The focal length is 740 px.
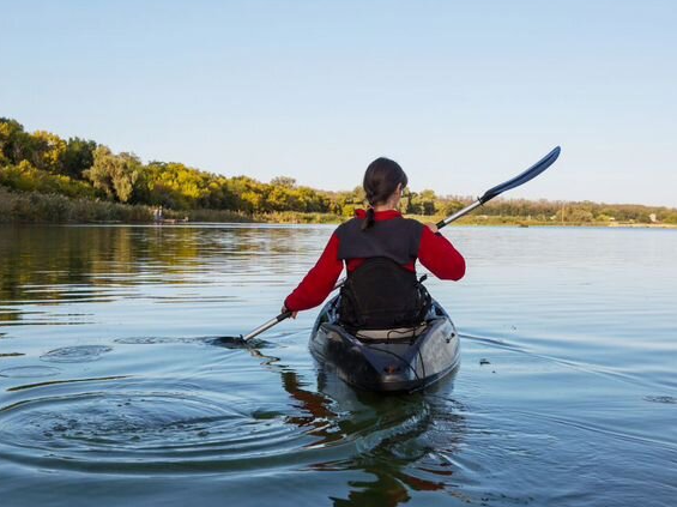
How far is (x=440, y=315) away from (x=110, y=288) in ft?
24.1

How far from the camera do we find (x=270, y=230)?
47.0 m

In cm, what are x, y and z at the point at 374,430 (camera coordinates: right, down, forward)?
(21, 102, 428)

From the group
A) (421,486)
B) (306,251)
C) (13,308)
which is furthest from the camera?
(306,251)

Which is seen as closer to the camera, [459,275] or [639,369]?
[459,275]

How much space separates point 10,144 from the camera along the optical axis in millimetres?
58734

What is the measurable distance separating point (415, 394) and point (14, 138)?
60.7 meters

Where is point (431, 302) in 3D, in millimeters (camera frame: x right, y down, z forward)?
(794, 418, 6307)

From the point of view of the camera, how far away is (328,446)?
3.95 metres

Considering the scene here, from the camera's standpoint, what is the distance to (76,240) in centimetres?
2528

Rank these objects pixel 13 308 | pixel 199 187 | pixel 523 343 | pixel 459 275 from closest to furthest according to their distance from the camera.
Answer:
pixel 459 275 < pixel 523 343 < pixel 13 308 < pixel 199 187

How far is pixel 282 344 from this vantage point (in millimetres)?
7735

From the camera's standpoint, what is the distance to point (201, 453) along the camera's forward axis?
3.76 meters

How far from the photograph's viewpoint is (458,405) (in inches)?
195

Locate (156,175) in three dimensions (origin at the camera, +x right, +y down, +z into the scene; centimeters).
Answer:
(-1831, -783, 7503)

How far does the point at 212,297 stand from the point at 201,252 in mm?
10920

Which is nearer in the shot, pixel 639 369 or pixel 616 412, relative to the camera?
pixel 616 412

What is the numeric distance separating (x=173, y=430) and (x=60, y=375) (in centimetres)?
186

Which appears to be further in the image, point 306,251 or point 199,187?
point 199,187

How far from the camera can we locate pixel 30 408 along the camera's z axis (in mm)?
4553

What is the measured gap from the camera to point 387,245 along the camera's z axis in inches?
201

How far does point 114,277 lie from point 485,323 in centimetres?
746

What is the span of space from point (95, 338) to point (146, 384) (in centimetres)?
230
